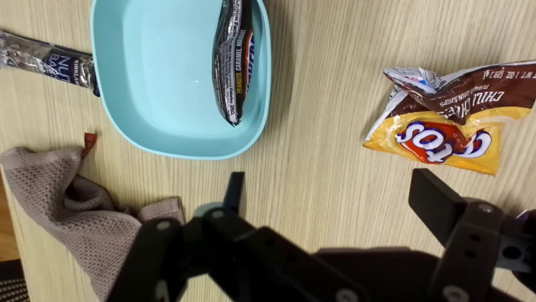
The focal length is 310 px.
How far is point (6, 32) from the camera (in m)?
0.374
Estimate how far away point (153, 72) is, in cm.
34.3
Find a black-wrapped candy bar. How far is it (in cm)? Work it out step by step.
Location: (232, 71)
Edges: (212, 62), (252, 63)
Span in pixels = sqrt((252 - 212)**2 + (63 - 62)**2) = 40 px
Physical span ~ 3.7 cm
Depth = focal length * physical span / span in pixels = 310 * 3.7 / 40 = 28.7 cm
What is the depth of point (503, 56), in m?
0.262
